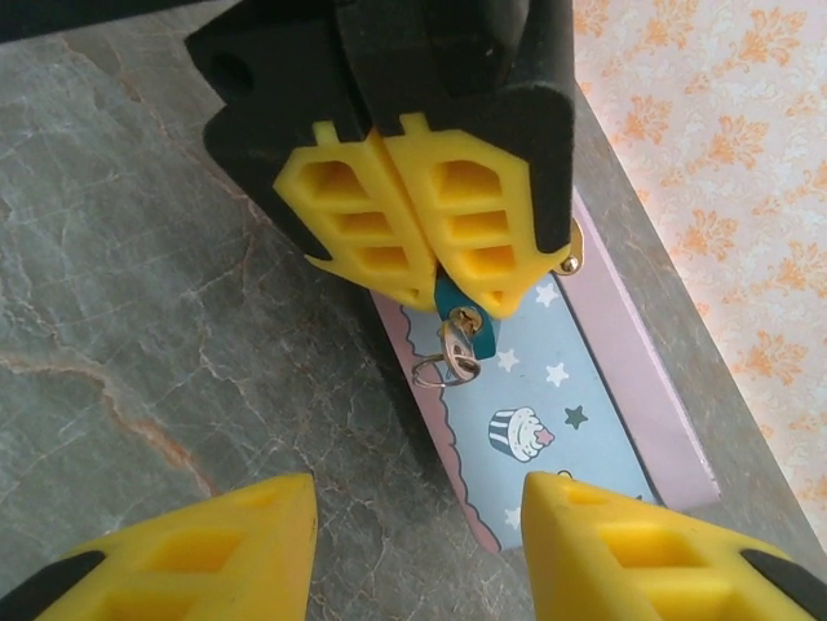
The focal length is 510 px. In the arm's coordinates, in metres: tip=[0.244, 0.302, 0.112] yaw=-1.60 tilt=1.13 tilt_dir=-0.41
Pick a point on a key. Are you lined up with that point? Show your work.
Key: pixel (455, 353)
Spot straight below the gripper: (228, 542)
Error right in the image ≈ 0.018 m
Error up in the image ≈ 0.039 m
Image right, in the arm's axes = (cos(yaw), sin(yaw)) = (cos(-1.60), sin(-1.60)) = (-0.029, -1.000)
Image up, in the arm's axes = (-sin(yaw), cos(yaw)) = (1.000, -0.029)
Move = error right · image right + error up · image up = 0.018 · (-0.029, -1.000) + 0.039 · (1.000, -0.029) = (0.038, -0.019) m
Goal = tip + move = (0.244, 0.302) + (0.038, -0.019) = (0.282, 0.283) m
Length of the move = √(0.038² + (-0.019)²) = 0.042 m
Lined up (within 0.02 m)? 0.042 ≥ 0.02, so no
